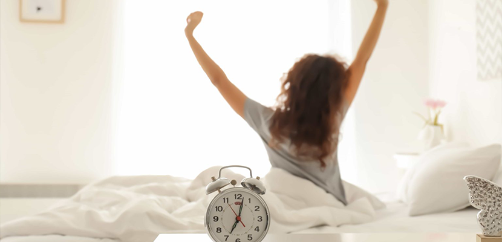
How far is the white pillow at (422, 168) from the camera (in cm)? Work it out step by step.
Endpoints: (398, 198), (464, 144)
True span ≈ 39.9 cm
Span in pixels = √((464 - 398)² + (198 - 144)²) = 85 px
Focal length ≈ 510 px
Depth = focal length × true span / span in pixels = 510 × 39.9 / 85 = 239.4 cm
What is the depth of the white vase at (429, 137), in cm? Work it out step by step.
Endpoints: (418, 137), (444, 137)
True span ≈ 16.9 cm
Span in pixels = 444 - 418 = 26 px
Depth = focal length × true span / span in pixels = 510 × 16.9 / 26 = 331.5 cm
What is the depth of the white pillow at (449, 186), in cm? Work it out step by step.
Endpoints: (405, 180), (491, 179)
True span ≈ 33.5 cm
Span in pixels = √((491 - 405)² + (180 - 179)²) = 86 px
Depth = focal length × true span / span in pixels = 510 × 33.5 / 86 = 198.7 cm
